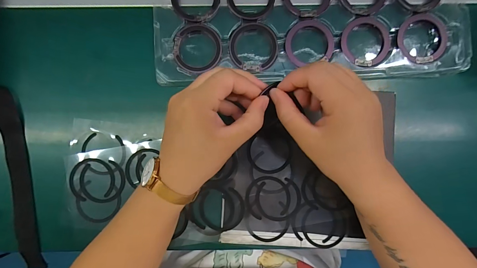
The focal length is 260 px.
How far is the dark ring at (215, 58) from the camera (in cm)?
30.4
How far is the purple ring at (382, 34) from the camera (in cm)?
30.6
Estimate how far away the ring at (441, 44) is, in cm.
30.2
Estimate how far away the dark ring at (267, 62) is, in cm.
30.4
